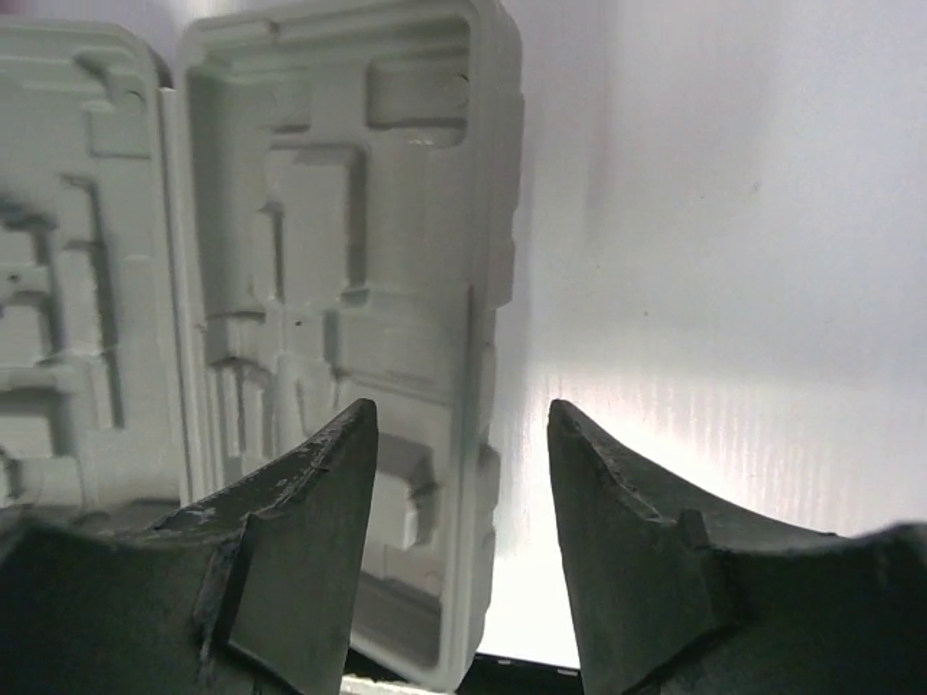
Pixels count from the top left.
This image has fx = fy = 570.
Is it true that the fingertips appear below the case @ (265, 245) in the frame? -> Yes.
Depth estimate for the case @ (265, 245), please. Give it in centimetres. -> Approx. 18.6 cm.
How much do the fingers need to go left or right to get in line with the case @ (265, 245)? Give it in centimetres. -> 6.4 cm to the left.
